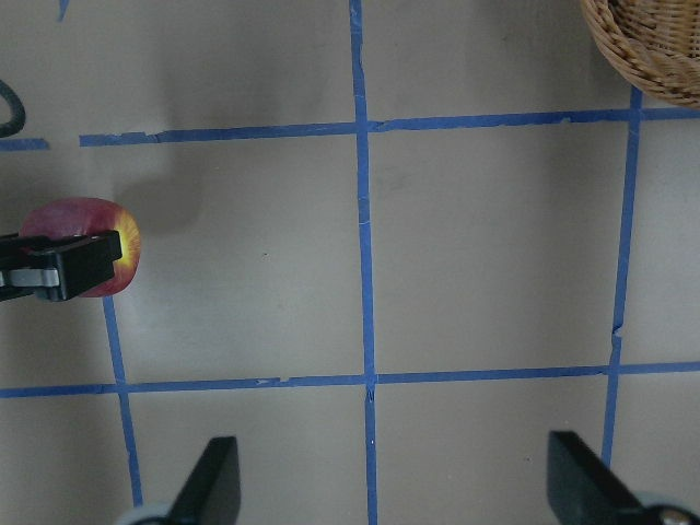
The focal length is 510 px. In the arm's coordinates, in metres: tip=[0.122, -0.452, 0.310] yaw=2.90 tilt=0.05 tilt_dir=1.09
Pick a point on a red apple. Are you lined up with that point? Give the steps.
Red apple: at (77, 216)
Where the gripper would land: (370, 269)
Offset right in the picture ~ -0.212 m
Offset up in the picture ~ 0.061 m
Picture right, in the arm's axes = (cos(yaw), sin(yaw)) = (cos(2.90), sin(2.90)) = (-0.971, 0.239)
Picture up, in the arm's axes = (-sin(yaw), cos(yaw)) = (-0.239, -0.971)
Move = offset right * picture right + offset up * picture up = -0.212 * (-0.971, 0.239) + 0.061 * (-0.239, -0.971) = (0.191, -0.110) m
New position = tip + move = (0.122, -0.452) + (0.191, -0.110) = (0.313, -0.562) m
Length of the move = sqrt(0.191**2 + (-0.110)**2) = 0.220 m
Lined up (within 0.02 m)? 0.220 >= 0.02, so no
